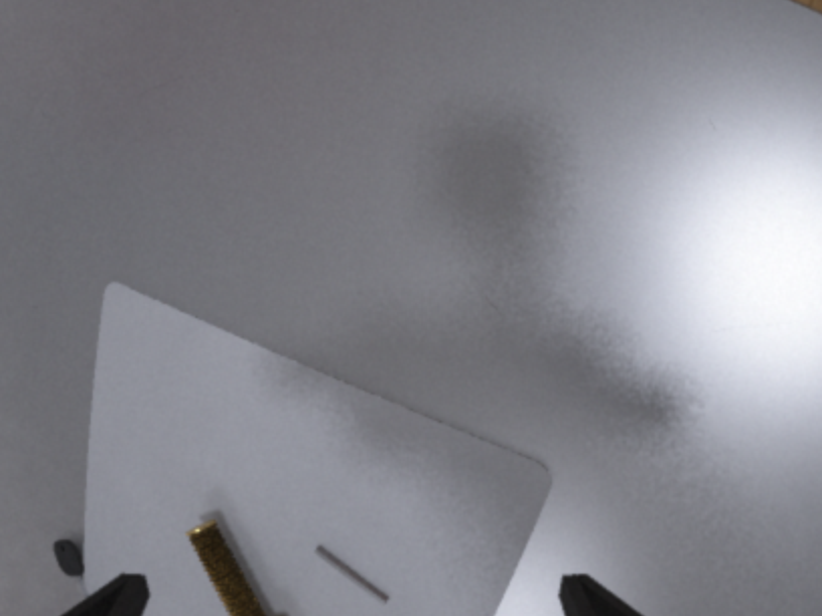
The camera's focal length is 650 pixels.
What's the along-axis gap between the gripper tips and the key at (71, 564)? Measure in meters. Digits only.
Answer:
0.206
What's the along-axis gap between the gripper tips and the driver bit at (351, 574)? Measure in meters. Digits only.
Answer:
0.137
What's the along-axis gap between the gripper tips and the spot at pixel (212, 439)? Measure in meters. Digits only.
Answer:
0.174
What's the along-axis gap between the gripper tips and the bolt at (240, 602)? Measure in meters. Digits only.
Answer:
0.142
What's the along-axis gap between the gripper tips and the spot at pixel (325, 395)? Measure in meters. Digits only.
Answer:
0.154
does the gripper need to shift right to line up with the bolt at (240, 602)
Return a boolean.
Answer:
false
